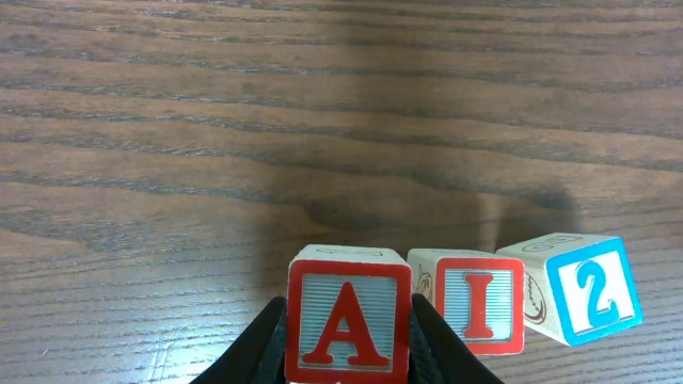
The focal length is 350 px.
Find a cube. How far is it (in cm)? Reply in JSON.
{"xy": [349, 281], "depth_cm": 8.3}
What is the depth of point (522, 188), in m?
0.144
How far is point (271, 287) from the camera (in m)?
0.129
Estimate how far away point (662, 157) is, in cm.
15.3
